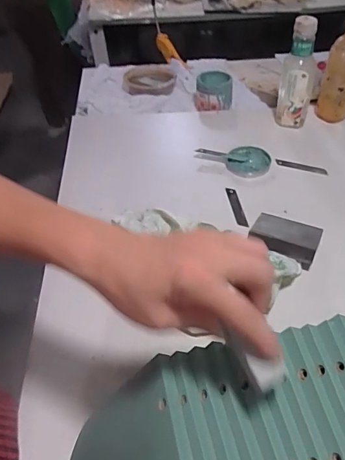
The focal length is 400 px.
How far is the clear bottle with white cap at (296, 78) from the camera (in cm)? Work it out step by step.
Endpoints: (307, 15), (290, 128)
Real size: about 22.4 cm
Apparent size = sqrt((307 - 290)^2 + (128 - 15)^2) = 114 px
Distance from the camera = focal length * real size / apparent size = 400 * 22.4 / 114 = 78.6 cm
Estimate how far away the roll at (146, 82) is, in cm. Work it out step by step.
Endpoints: (122, 80), (176, 80)
Real size: about 13.2 cm
Apparent size = 176 - 122 = 54 px
Distance from the camera = focal length * real size / apparent size = 400 * 13.2 / 54 = 97.8 cm
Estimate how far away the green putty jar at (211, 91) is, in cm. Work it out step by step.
Endpoints: (213, 70), (213, 111)
Real size: about 9.2 cm
Apparent size = 111 - 70 = 41 px
Distance from the camera = focal length * real size / apparent size = 400 * 9.2 / 41 = 89.8 cm
